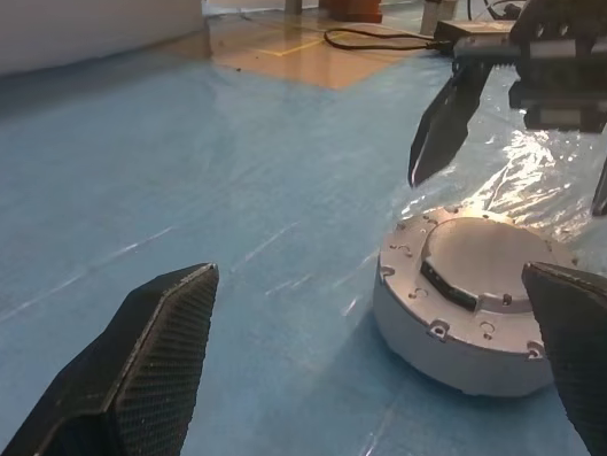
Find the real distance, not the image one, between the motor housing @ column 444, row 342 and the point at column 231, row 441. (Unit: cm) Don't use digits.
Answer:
Nine centimetres.
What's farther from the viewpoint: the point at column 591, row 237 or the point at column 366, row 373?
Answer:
The point at column 591, row 237.
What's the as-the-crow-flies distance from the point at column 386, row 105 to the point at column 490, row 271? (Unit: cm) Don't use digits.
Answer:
Thirty-seven centimetres.
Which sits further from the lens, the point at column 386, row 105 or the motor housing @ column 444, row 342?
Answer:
The point at column 386, row 105.
